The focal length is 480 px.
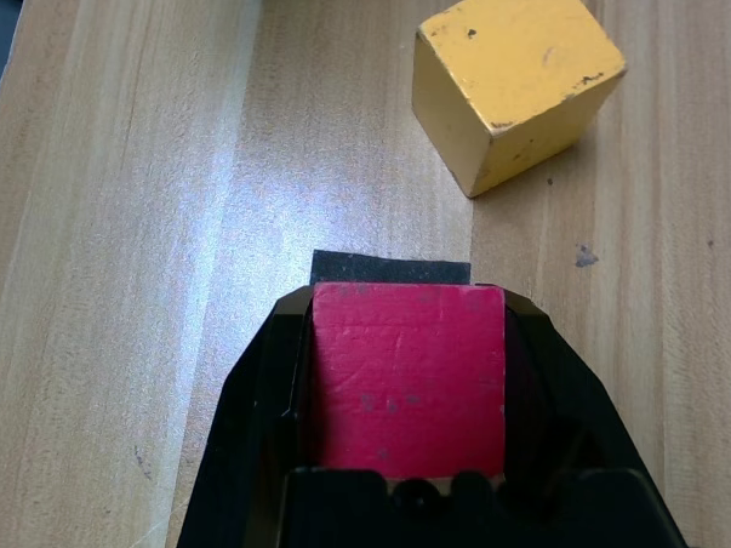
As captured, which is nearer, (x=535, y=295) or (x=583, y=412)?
(x=583, y=412)

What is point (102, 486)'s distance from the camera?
0.135 metres

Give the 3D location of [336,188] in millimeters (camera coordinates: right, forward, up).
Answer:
(-10, 159, 28)

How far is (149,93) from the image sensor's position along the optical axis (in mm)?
170

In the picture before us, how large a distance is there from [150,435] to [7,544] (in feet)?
0.158

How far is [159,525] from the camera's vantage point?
132 millimetres

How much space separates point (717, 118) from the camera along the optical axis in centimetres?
15.7

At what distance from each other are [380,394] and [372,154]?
0.291 feet

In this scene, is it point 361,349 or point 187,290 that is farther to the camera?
point 187,290

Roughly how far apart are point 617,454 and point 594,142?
0.381 ft

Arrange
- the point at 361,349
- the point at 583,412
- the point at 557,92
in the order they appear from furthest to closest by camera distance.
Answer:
1. the point at 557,92
2. the point at 361,349
3. the point at 583,412

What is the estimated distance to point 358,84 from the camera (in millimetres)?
168

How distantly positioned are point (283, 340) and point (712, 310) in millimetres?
127

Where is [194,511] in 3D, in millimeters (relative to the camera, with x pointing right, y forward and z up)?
(-23, 64, -32)

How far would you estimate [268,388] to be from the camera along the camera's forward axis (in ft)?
0.279

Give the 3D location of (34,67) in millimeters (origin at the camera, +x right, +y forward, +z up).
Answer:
(-122, 172, 76)

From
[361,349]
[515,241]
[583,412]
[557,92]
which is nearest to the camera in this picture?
[583,412]

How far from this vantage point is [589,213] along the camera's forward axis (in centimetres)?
15.3

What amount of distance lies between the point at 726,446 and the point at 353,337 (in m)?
0.110

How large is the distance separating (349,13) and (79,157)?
110mm

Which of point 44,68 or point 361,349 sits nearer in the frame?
point 361,349

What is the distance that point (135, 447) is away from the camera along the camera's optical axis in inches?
5.42

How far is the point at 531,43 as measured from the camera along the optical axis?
0.129m
